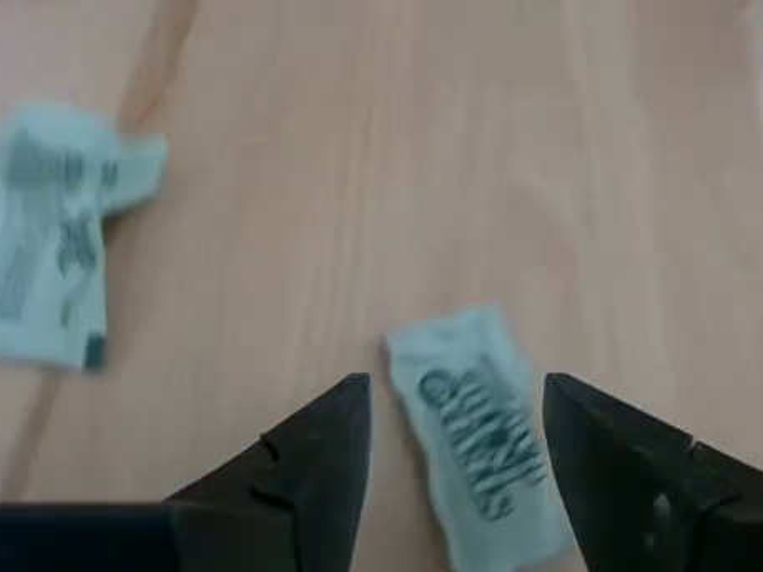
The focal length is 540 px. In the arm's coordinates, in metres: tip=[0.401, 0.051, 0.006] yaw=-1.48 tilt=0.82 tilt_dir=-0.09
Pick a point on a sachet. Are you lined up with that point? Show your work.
Sachet: pixel (479, 439)
Where the gripper would land, going straight down: (442, 407)
Error right in the picture ≈ 0.007 m
Error up in the picture ≈ -0.007 m
Picture right, in the arm's axes = (cos(yaw), sin(yaw)) = (cos(-1.48), sin(-1.48)) = (0.091, -0.996)
Picture up, in the arm's axes = (-sin(yaw), cos(yaw)) = (0.996, 0.091)
Move = error right * picture right + error up * picture up = 0.007 * (0.091, -0.996) + (-0.007) * (0.996, 0.091) = (-0.006, -0.008) m
Goal = tip + move = (0.401, 0.051) + (-0.006, -0.008) = (0.395, 0.043) m
Length of the move = sqrt((-0.006)^2 + (-0.008)^2) = 0.010 m
Lined up (within 0.02 m)? 0.010 < 0.02, so yes
